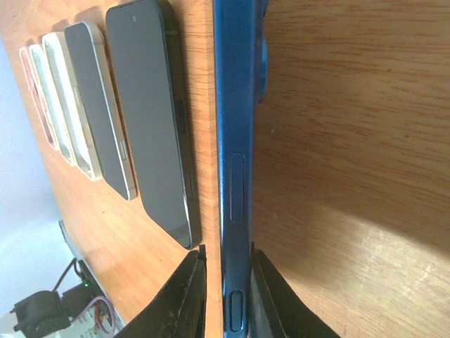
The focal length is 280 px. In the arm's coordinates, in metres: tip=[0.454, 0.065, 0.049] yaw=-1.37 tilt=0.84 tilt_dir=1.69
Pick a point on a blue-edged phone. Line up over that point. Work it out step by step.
Blue-edged phone: at (240, 44)
Where the gripper would land: (286, 226)
Gap right in the image ≈ 0.011 m (measured in the arm's xy plane; from this camera angle, the point appears left of the landing spot)
Gap up in the image ≈ 0.070 m
Image right, in the arm's axes = (cos(yaw), sin(yaw)) = (cos(-1.37), sin(-1.37)) = (0.199, -0.980)
Image up, in the arm's axes = (-sin(yaw), cos(yaw)) = (0.980, 0.199)
Move = gap right × image right + gap up × image up = 0.011 × (0.199, -0.980) + 0.070 × (0.980, 0.199) = (0.071, 0.003) m
Target = tip + move = (0.454, 0.065) + (0.071, 0.003) = (0.525, 0.068) m
Length of the move = √(0.071² + 0.003²) = 0.071 m
Lined up before moving (within 0.02 m)? 0.071 ≥ 0.02, so no
